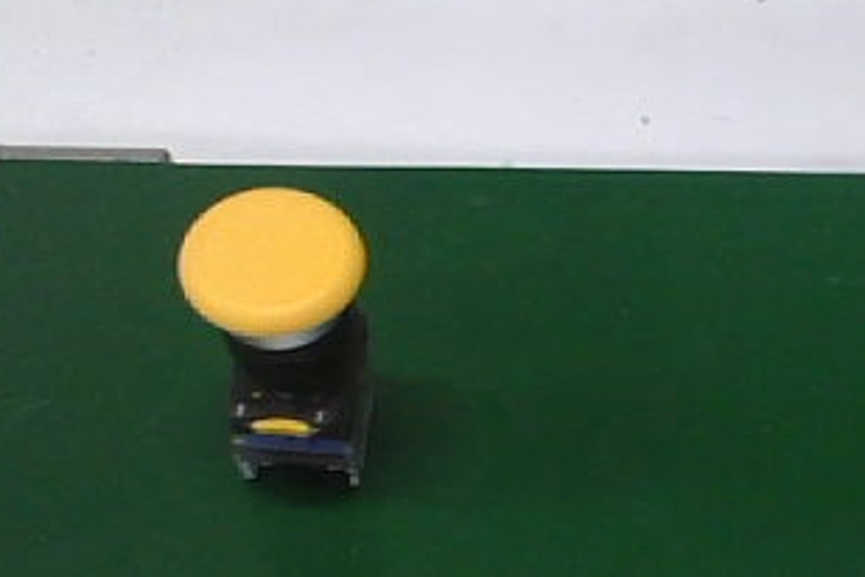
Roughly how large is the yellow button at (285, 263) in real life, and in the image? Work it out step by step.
Physical size ≈ 3.8 cm
Edges: (180, 263), (365, 263)
Size in pixels = 365 − 180 = 185 px
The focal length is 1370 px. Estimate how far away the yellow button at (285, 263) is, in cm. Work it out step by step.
Distance from the camera = focal length × physical size / size in pixels = 1370 × 3.8 / 185 = 28.1 cm
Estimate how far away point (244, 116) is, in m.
0.50
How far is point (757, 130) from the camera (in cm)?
52.2
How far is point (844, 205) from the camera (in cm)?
40.8
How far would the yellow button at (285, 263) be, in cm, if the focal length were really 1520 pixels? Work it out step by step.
Distance from the camera = focal length × physical size / size in pixels = 1520 × 3.8 / 185 = 31.2 cm
